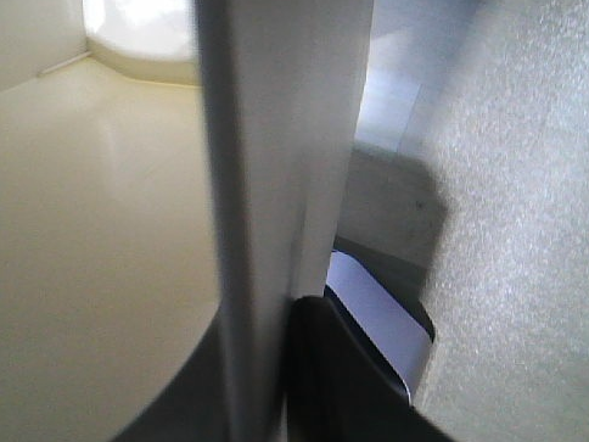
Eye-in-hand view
**Question:** Less than 0.94 m between the lens and the surface at column 105, row 15?
**Answer:** yes

**Question:** Which one's nearer, the surface at column 321, row 43 or the surface at column 337, row 68?
**Answer:** surface at column 321, row 43

**Question:** Need the farther of the surface at column 62, row 386 and the surface at column 302, row 257 from the camera.
**Answer:** surface at column 62, row 386

**Question:** Given 0.8 m, is the surface at column 127, row 85 nearer the camera than that?
**Answer:** yes

**Question:** is the surface at column 461, row 251 closer than 0.51 m to the camera
**Answer:** no

**Question:** What is the distance between the surface at column 127, row 85 and the surface at column 302, row 257, measured point to point? I need it in m. A rough figure will do. Number only.
**Answer:** 0.44

